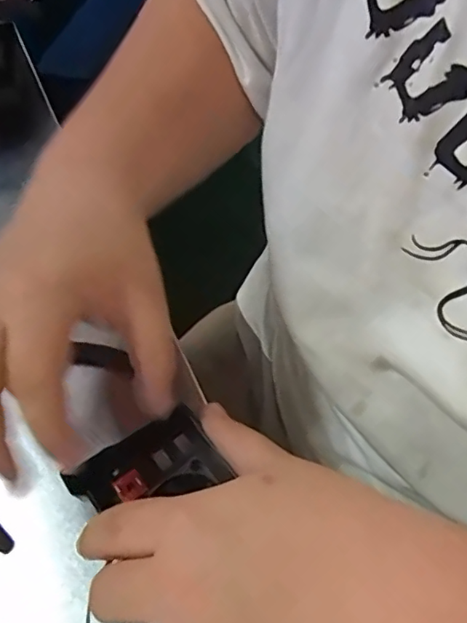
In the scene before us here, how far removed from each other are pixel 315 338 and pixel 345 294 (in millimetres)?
35

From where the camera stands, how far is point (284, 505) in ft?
0.634

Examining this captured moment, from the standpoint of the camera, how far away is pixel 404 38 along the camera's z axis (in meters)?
0.222

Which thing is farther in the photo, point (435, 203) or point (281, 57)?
point (281, 57)

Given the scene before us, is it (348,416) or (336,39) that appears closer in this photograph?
(336,39)

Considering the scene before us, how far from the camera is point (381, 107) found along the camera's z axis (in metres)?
0.239

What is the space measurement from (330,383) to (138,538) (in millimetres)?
146

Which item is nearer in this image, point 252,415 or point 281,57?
point 281,57

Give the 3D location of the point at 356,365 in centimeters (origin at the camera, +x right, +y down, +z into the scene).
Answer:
(6.7, 3.0, 29.9)

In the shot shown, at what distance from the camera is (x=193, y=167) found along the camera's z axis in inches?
13.98

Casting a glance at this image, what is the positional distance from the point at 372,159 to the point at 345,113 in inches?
0.95

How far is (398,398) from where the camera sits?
0.928ft

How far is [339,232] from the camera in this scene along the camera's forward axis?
11.07 inches

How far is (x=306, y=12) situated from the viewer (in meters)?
0.258

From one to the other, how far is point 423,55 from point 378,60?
0.022 m

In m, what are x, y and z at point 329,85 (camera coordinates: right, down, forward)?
(0.043, -0.101, 0.259)

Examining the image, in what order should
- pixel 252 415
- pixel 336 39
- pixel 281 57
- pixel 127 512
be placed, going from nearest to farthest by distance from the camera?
pixel 127 512
pixel 336 39
pixel 281 57
pixel 252 415

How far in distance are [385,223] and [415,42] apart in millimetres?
75

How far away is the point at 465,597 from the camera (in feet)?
0.538

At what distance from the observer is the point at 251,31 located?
0.336m

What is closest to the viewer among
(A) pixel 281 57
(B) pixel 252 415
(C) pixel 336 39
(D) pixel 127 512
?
(D) pixel 127 512

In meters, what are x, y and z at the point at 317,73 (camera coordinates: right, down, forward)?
(0.039, -0.108, 0.263)

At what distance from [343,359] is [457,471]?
8.0 centimetres
